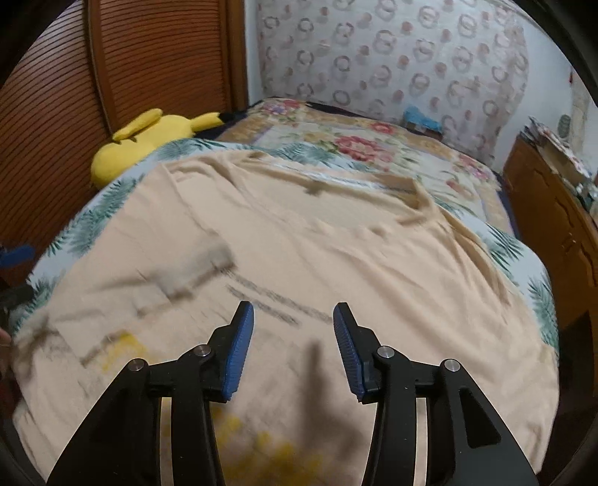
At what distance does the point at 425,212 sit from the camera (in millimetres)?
216

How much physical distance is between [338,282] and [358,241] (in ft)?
0.154

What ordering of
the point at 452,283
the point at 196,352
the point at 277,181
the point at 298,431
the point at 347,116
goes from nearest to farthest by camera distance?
the point at 196,352 < the point at 298,431 < the point at 452,283 < the point at 277,181 < the point at 347,116

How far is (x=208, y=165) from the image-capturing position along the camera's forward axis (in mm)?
279

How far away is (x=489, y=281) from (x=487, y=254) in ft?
0.101

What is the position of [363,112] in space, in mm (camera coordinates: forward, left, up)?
(1632, -596, 1129)

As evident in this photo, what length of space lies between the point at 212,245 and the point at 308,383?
12.1 centimetres

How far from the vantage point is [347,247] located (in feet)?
0.644

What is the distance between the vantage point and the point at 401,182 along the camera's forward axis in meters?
0.235

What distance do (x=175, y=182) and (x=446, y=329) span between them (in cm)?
32.5

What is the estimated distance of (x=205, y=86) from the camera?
0.865 metres

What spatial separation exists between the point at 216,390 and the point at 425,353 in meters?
0.144

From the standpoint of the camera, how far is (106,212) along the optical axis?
240 millimetres

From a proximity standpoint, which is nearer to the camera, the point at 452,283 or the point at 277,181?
the point at 452,283

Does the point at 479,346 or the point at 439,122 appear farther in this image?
the point at 439,122

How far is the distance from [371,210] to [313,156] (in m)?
0.145

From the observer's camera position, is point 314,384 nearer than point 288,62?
Yes

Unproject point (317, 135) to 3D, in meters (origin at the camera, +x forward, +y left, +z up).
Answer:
(0.971, -0.112, 0.513)

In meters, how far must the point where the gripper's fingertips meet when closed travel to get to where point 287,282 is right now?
0.048

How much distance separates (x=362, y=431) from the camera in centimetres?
10.5

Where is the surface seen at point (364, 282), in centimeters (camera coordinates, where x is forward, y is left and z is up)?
(17.5, -5.7, -2.8)

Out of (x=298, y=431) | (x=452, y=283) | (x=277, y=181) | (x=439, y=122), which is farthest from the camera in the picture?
(x=439, y=122)

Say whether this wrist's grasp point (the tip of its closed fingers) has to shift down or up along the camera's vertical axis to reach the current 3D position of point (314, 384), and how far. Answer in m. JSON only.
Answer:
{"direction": "down", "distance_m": 0.050}

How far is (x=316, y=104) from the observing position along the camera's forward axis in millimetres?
1196

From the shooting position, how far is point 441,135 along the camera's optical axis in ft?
4.299

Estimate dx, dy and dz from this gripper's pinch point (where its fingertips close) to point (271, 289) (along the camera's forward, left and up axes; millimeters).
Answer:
(43, 17, 5)

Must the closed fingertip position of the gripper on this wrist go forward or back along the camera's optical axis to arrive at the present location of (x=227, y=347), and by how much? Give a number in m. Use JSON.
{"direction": "back", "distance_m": 0.046}
